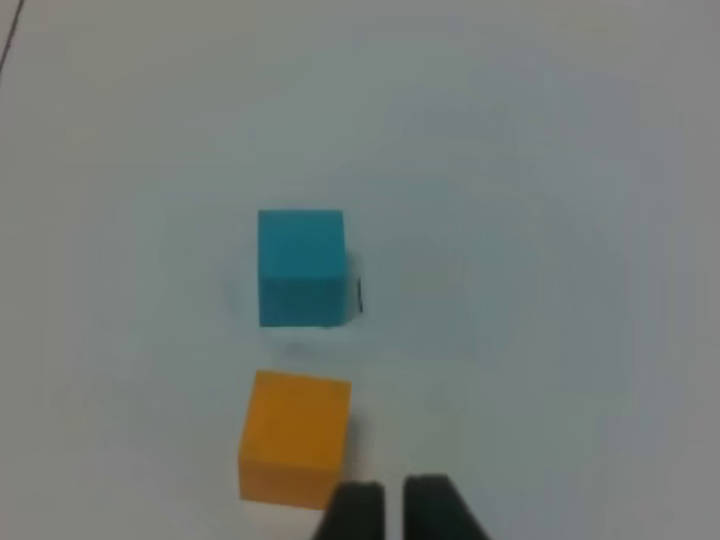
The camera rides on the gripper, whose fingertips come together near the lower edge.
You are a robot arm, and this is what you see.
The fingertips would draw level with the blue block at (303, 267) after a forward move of 11.1 inches.
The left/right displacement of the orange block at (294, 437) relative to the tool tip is 1.0 inches to the left.
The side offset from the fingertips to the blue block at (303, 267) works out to 1.0 inches to the left.
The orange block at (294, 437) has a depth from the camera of 14.0 inches.
